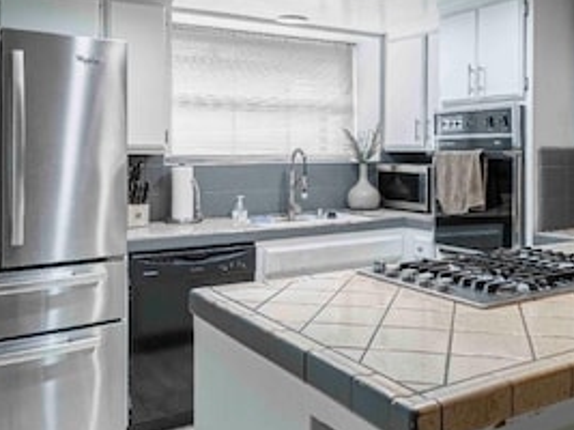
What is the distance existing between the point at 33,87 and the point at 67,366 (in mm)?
1082

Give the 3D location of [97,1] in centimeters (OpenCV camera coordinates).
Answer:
(-88, -101, 315)

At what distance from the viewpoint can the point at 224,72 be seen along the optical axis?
408 cm

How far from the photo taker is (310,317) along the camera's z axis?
5.22 feet

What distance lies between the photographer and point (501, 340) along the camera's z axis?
1.36 meters

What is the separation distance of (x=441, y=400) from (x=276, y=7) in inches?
116

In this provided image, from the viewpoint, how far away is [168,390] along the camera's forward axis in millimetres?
3198

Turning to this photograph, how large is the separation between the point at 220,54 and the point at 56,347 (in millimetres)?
2067

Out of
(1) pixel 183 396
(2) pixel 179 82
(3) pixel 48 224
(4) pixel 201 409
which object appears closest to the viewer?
(4) pixel 201 409

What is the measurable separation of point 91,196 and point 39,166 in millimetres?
224

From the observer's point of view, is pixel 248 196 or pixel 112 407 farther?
pixel 248 196

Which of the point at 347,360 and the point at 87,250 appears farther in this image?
the point at 87,250

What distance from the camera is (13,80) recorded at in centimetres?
251

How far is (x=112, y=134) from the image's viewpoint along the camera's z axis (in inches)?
108

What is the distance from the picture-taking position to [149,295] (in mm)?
3055

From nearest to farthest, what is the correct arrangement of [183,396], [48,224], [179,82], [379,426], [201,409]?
[379,426], [201,409], [48,224], [183,396], [179,82]

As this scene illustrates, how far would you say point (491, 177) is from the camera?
3.14m

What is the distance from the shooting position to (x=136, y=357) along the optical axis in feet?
10.0

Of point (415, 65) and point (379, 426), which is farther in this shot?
point (415, 65)

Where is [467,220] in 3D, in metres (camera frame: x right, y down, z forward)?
(0.92, 0.02, 3.29)

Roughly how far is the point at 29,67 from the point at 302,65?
2.13 metres

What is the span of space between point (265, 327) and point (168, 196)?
239 cm

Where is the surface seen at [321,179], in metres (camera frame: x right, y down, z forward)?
(0.24, -0.24, 4.38)
